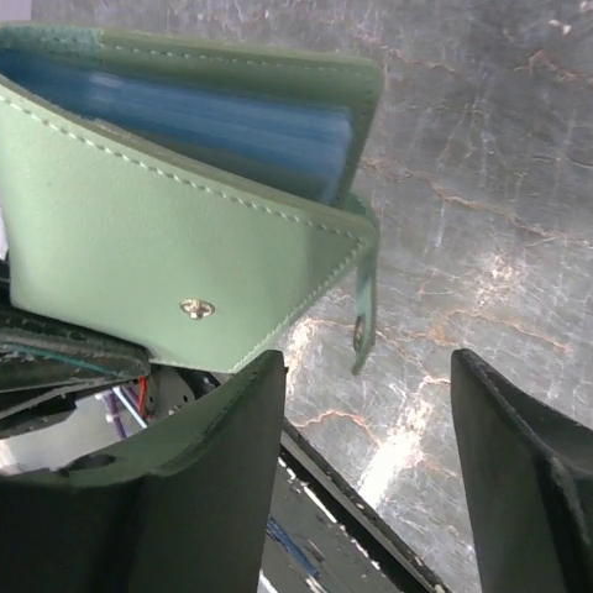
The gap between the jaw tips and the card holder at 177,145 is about 7.5 centimeters.
